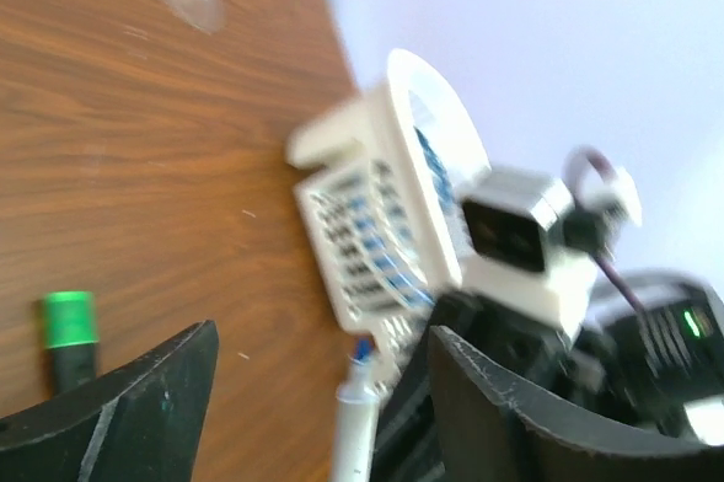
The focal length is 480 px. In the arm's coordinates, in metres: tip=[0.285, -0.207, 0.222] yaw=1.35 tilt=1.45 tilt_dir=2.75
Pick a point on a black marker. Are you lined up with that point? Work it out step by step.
Black marker: pixel (70, 369)
Spot straight below the gripper: (5, 415)
Gap right in the image ~ 0.020 m
Gap up in the image ~ 0.027 m
Image right, in the arm's axes = (cos(yaw), sin(yaw)) = (cos(1.35), sin(1.35)) = (0.219, 0.976)
Image up, in the arm's axes = (-sin(yaw), cos(yaw)) = (-0.976, 0.219)
Move = gap right * image right + gap up * image up = 0.020 * (0.219, 0.976) + 0.027 * (-0.976, 0.219) = (-0.022, 0.025) m
New position = tip + move = (0.285, -0.207) + (-0.022, 0.025) = (0.263, -0.182) m
Length of the move = sqrt((-0.022)**2 + 0.025**2) = 0.033 m
Lined up (within 0.02 m)? 0.033 >= 0.02, so no
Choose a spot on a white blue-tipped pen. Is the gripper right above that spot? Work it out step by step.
White blue-tipped pen: pixel (352, 443)
Spot straight below the gripper: (5, 415)
Gap right in the image ~ 0.028 m
Gap up in the image ~ -0.028 m
Image right, in the arm's axes = (cos(yaw), sin(yaw)) = (cos(1.35), sin(1.35)) = (0.219, 0.976)
Image up, in the arm's axes = (-sin(yaw), cos(yaw)) = (-0.976, 0.219)
Move = gap right * image right + gap up * image up = 0.028 * (0.219, 0.976) + (-0.028) * (-0.976, 0.219) = (0.033, 0.021) m
New position = tip + move = (0.285, -0.207) + (0.033, 0.021) = (0.318, -0.186) m
Length of the move = sqrt(0.033**2 + 0.021**2) = 0.039 m
Lined up (within 0.02 m)? 0.039 >= 0.02, so no
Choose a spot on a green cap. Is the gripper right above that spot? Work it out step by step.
Green cap: pixel (68, 320)
Spot straight below the gripper: (5, 415)
Gap right in the image ~ 0.010 m
Gap up in the image ~ 0.053 m
Image right, in the arm's axes = (cos(yaw), sin(yaw)) = (cos(1.35), sin(1.35)) = (0.219, 0.976)
Image up, in the arm's axes = (-sin(yaw), cos(yaw)) = (-0.976, 0.219)
Move = gap right * image right + gap up * image up = 0.010 * (0.219, 0.976) + 0.053 * (-0.976, 0.219) = (-0.050, 0.021) m
New position = tip + move = (0.285, -0.207) + (-0.050, 0.021) = (0.235, -0.186) m
Length of the move = sqrt((-0.050)**2 + 0.021**2) = 0.054 m
Lined up (within 0.02 m)? 0.054 >= 0.02, so no
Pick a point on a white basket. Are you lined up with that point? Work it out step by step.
White basket: pixel (370, 221)
Spot straight below the gripper: (5, 415)
Gap right in the image ~ 0.240 m
Gap up in the image ~ 0.223 m
Image right, in the arm's axes = (cos(yaw), sin(yaw)) = (cos(1.35), sin(1.35)) = (0.219, 0.976)
Image up, in the arm's axes = (-sin(yaw), cos(yaw)) = (-0.976, 0.219)
Move = gap right * image right + gap up * image up = 0.240 * (0.219, 0.976) + 0.223 * (-0.976, 0.219) = (-0.165, 0.283) m
New position = tip + move = (0.285, -0.207) + (-0.165, 0.283) = (0.120, 0.076) m
Length of the move = sqrt((-0.165)**2 + 0.283**2) = 0.328 m
Lined up (within 0.02 m)? 0.328 >= 0.02, so no
